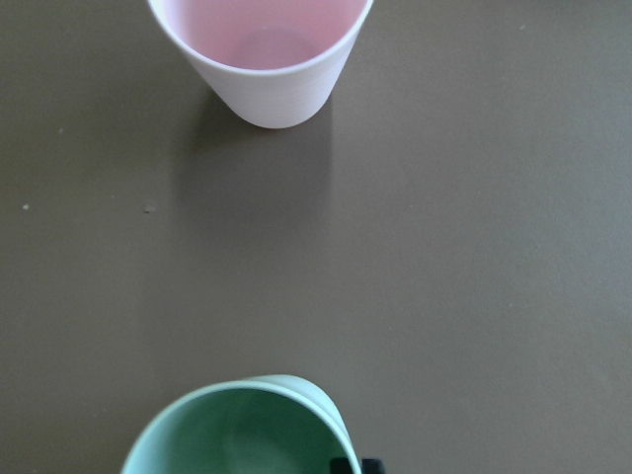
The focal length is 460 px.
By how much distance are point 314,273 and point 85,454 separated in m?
0.133

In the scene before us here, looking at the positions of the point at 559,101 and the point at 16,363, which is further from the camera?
the point at 559,101

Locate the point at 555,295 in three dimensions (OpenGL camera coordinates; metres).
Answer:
(0.115, -0.029, -0.221)

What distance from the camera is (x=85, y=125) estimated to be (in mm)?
222

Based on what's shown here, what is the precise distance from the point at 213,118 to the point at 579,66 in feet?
0.614

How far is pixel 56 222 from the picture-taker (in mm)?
217

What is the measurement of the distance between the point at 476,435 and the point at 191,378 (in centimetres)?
13.6

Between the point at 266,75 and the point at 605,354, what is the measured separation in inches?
7.99

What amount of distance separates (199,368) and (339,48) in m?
0.152

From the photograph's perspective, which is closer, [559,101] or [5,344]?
[5,344]

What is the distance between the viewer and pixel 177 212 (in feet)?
0.719

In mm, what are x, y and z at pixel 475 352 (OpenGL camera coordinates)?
(75, -55, -217)

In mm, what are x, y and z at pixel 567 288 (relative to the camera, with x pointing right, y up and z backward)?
(121, -26, -221)

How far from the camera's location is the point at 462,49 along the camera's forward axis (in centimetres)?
23.2

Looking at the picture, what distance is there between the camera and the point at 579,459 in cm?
21.3

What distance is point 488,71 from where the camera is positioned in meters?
0.231

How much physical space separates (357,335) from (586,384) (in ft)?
0.365

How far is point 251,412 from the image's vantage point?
0.212 metres

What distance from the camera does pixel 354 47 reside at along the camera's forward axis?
0.230 m

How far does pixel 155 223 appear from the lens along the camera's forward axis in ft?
0.717
